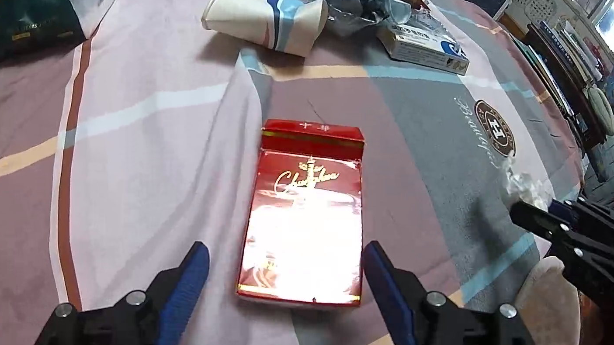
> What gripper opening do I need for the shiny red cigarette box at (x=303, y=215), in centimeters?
5.4
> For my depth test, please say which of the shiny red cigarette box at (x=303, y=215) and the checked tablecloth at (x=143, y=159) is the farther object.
checked tablecloth
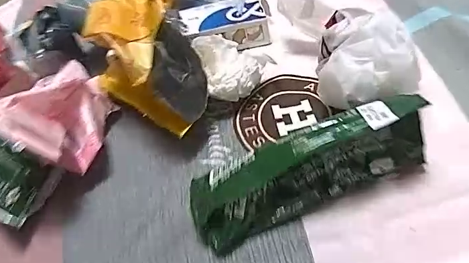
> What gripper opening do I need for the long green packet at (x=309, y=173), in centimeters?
4.6
